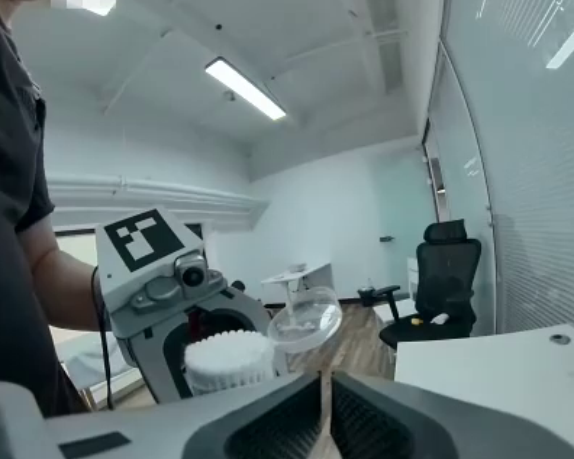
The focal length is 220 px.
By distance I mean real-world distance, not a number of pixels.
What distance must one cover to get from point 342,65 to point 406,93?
107.2cm

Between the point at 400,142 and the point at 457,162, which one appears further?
the point at 400,142

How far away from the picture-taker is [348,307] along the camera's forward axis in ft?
10.243

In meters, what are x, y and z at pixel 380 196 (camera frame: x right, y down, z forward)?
(1.354, -0.522, 3.051)

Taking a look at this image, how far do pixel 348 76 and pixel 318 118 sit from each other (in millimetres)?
881

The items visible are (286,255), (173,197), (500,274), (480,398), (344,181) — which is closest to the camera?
(480,398)

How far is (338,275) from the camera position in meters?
3.373

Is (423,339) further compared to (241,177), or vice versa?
(241,177)

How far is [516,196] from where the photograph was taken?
0.645 meters

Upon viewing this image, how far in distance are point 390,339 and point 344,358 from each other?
848 millimetres

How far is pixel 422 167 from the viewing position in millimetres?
2752

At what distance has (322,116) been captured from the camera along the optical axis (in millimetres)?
3533

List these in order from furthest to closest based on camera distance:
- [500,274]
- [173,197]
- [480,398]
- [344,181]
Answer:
[344,181] > [173,197] > [500,274] > [480,398]

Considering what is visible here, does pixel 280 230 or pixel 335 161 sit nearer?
pixel 335 161

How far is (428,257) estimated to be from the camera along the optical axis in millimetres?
1416

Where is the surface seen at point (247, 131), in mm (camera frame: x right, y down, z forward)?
(-718, -1707, 3792)

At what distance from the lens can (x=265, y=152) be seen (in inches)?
159.83

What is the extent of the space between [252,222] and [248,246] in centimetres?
46.5

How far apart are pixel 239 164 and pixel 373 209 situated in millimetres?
2500

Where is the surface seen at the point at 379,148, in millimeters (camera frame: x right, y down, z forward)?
(1334, -1262, 3073)

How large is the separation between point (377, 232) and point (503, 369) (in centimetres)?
291.1

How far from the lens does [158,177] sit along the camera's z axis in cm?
269.3

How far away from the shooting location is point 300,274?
278.9 centimetres
